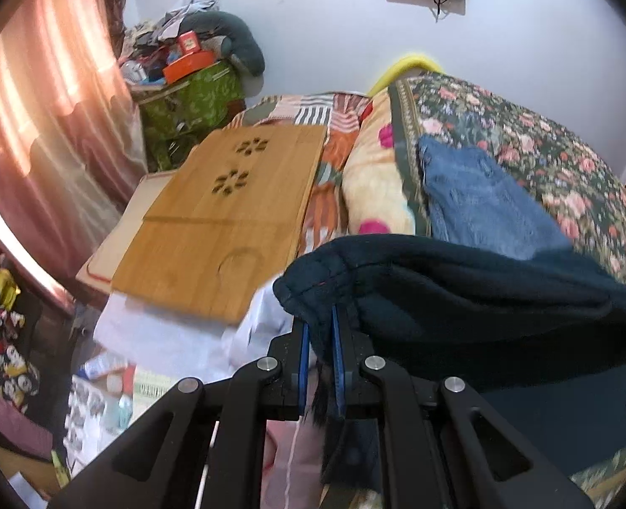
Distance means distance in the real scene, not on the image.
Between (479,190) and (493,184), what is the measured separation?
46 mm

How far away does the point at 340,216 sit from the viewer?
0.455 m

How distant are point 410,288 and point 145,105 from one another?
56.58 inches

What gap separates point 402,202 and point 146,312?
492 millimetres

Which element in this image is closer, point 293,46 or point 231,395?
point 231,395

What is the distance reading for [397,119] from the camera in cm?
50.1

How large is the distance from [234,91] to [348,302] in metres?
1.443

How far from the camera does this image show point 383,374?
2.82 inches

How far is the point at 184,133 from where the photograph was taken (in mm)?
1112

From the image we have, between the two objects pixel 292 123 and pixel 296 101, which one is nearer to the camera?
pixel 292 123

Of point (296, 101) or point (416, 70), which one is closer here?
point (296, 101)

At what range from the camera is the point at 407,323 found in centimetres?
12.8

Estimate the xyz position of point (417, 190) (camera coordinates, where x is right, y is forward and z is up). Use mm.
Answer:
(168, 384, 103)

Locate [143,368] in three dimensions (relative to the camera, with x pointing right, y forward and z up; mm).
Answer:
(-299, 352, -202)

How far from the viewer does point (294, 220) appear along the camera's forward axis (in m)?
0.399

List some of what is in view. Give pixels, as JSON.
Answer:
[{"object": "red box", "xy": [189, 43]}]

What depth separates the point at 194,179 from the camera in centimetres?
49.3

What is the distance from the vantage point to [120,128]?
0.898 meters
